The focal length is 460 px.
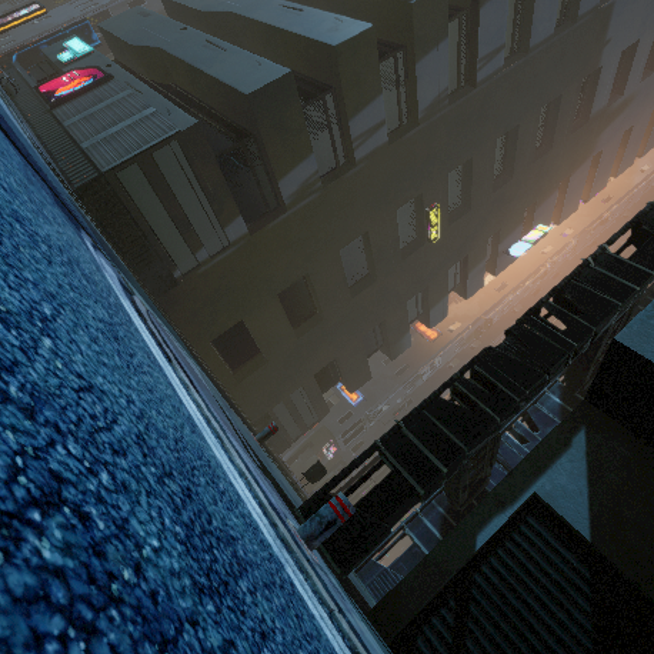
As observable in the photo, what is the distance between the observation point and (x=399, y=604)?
5.49 m

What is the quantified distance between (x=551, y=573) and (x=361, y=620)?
8.00 feet

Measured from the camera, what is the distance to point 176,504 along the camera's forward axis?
1.63m

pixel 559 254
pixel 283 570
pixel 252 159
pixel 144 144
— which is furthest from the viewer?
pixel 559 254

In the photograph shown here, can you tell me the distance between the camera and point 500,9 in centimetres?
1540

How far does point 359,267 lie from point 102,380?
61.0ft

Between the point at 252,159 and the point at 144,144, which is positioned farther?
the point at 252,159

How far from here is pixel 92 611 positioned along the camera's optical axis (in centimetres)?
78

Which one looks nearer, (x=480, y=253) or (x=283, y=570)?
(x=283, y=570)

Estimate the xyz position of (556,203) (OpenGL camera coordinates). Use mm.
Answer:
(14368, 7818, -28285)

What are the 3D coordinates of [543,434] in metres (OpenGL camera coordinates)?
(4.98, -2.45, -10.66)

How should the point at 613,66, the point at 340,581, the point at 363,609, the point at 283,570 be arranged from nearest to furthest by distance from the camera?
the point at 283,570 → the point at 340,581 → the point at 363,609 → the point at 613,66

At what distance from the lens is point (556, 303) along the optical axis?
7907 mm

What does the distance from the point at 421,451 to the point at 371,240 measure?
1323 cm

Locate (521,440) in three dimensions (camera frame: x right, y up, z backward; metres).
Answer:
(4.70, -2.70, -11.17)

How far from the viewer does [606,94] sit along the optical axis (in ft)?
76.4

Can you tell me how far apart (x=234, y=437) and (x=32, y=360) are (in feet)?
13.9

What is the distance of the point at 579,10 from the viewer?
59.1 feet

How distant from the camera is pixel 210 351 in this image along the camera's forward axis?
54.6 ft

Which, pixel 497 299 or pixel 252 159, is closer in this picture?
pixel 252 159

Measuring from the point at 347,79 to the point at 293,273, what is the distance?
6733mm

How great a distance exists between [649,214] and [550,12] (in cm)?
1395

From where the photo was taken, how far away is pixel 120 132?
11.9 meters
